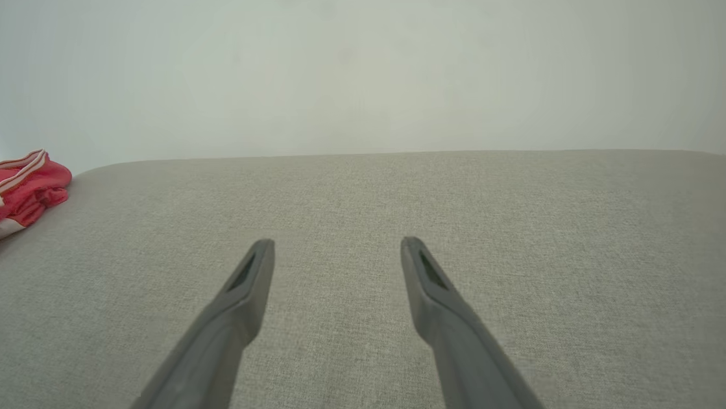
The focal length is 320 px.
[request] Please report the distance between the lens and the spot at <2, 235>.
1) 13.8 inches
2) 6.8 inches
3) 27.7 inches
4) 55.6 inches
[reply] 1)
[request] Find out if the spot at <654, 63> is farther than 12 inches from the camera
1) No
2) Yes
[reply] 2)
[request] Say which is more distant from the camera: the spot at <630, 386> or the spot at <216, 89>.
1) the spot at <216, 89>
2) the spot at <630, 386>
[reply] 1)
